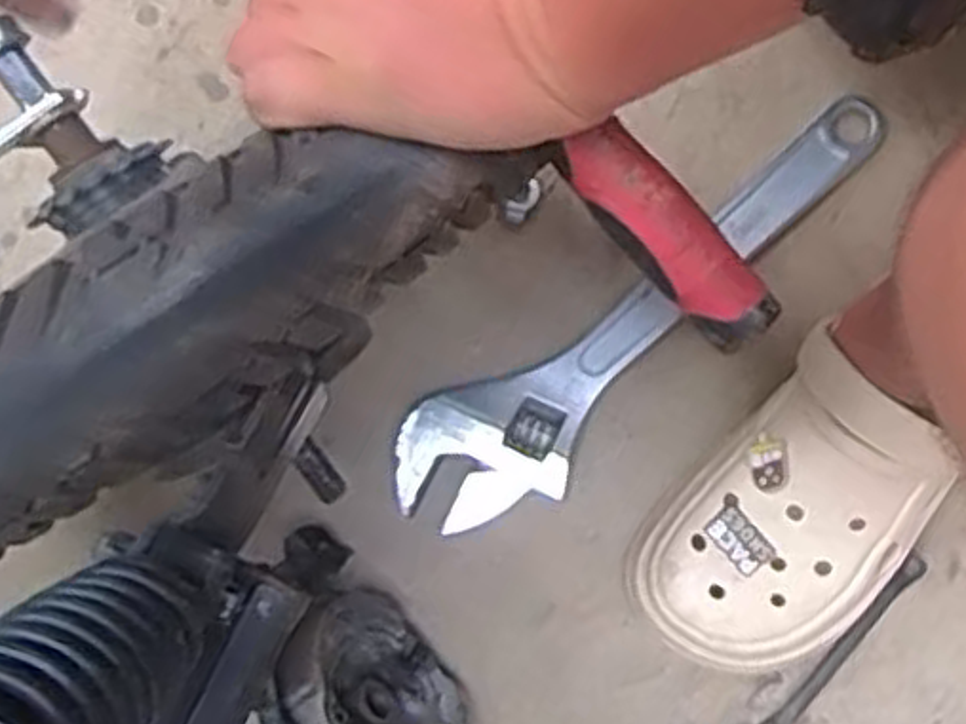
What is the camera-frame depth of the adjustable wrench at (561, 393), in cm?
66.9
